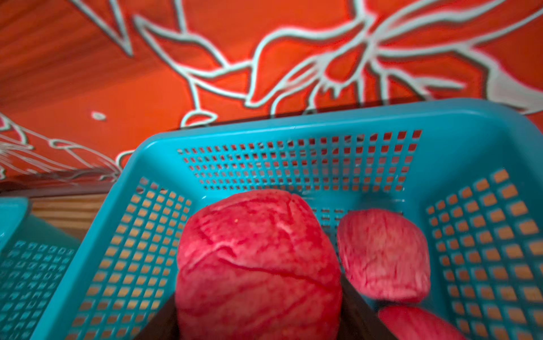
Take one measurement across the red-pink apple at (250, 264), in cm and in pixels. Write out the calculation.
Real size ≈ 5.7 cm
Opposite edges: (177, 264), (339, 264)
Apparent size = 339 − 177 = 162 px
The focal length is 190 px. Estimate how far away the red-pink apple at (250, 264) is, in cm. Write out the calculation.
Depth = focal length × real size ÷ apparent size = 190 × 5.7 ÷ 162 = 6.7 cm
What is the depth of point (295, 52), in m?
0.17
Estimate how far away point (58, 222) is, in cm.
38.5
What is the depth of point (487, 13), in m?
0.13
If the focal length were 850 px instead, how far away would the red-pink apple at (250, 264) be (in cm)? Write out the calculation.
Depth = focal length × real size ÷ apparent size = 850 × 5.7 ÷ 162 = 29.9 cm
